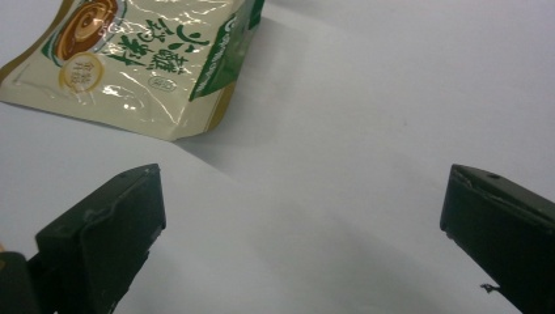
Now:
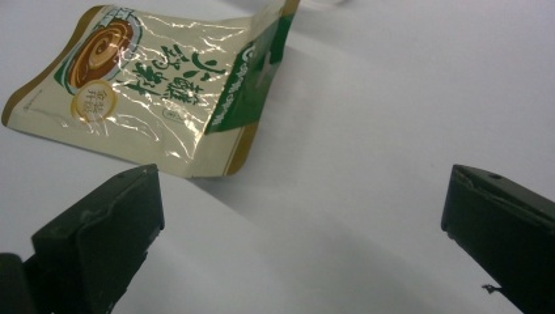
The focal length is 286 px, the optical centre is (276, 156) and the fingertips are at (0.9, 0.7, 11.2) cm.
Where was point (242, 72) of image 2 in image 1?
[225, 42]
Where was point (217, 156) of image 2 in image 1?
[199, 117]
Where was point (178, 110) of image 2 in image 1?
[164, 79]
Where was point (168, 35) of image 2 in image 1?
[152, 9]
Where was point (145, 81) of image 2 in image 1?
[131, 53]
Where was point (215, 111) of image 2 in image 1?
[198, 80]
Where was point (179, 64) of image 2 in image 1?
[164, 37]
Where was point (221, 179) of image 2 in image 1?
[204, 139]
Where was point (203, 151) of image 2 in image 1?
[187, 115]
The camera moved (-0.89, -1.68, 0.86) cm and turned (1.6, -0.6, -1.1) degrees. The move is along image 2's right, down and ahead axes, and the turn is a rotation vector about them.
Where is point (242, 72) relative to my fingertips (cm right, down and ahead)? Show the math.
Match in image 1: (225, 42)
Lens distortion: small
With the camera's turn undone = (225, 42) rotated by (-1.6, 0.6, 1.1) degrees = (231, 50)
Parallax in y = 50 - 72 = -22 px
Pixels from centre = 50 - 156 = -106 px
Depth = (focal length * move down - pixels from centre * move ahead) / parallax = (286 * (-1.68) - (-106) * 0.86) / (-22) = (-480.48 - (-91.16)) / (-22) = -389.32 / (-22) = 17.7 cm
Right of the camera = (x - centre x) * depth / focal length = (242 - 276) * 17.7 / 286 = -2.1 cm
Down from the camera = (y - centre y) * depth / focal length = (72 - 156) * 17.7 / 286 = -5.2 cm
From the fingertips = (right, down, depth) - fingertips = (-2.1, -5.2, 17.7) - (0.9, 0.7, 11.2) = (-3.0, -5.9, 6.5) cm
Is that point where the fingertips would close? no
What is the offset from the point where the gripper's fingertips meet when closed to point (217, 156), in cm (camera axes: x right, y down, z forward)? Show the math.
Match in image 1: (199, 117)
Lens distortion: small
With the camera's turn undone = (199, 117) rotated by (-1.6, 0.6, 1.1) degrees = (203, 124)
Parallax in y = 124 - 156 = -32 px
Pixels from centre = 124 - 156 = -32 px
Depth = (focal length * move down - pixels from centre * move ahead) / parallax = (286 * (-1.68) - (-32) * 0.86) / (-32) = (-480.48 - (-27.52)) / (-32) = -452.96 / (-32) = 14.2 cm
Right of the camera = (x - centre x) * depth / focal length = (217 - 276) * 14.2 / 286 = -2.9 cm
Down from the camera = (y - centre y) * depth / focal length = (156 - 156) * 14.2 / 286 = 0.0 cm
From the fingertips = (right, down, depth) - fingertips = (-2.9, 0.0, 14.2) - (0.9, 0.7, 11.2) = (-3.8, -0.7, 3.0) cm
Is that point where the fingertips would close? no
